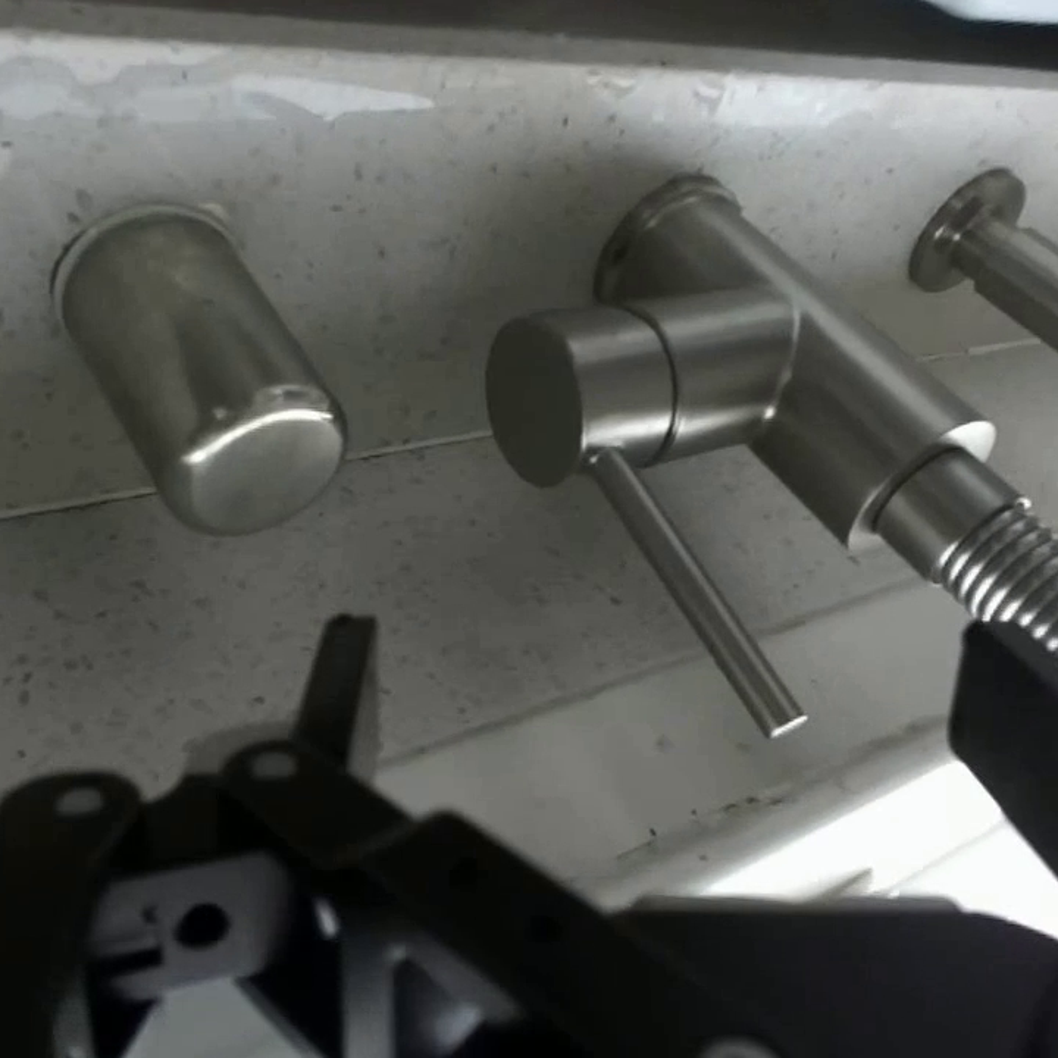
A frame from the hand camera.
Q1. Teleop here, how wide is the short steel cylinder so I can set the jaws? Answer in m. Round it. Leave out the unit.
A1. 0.04

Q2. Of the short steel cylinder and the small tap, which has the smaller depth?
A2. short steel cylinder

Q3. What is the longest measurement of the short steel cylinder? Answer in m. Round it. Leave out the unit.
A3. 0.08

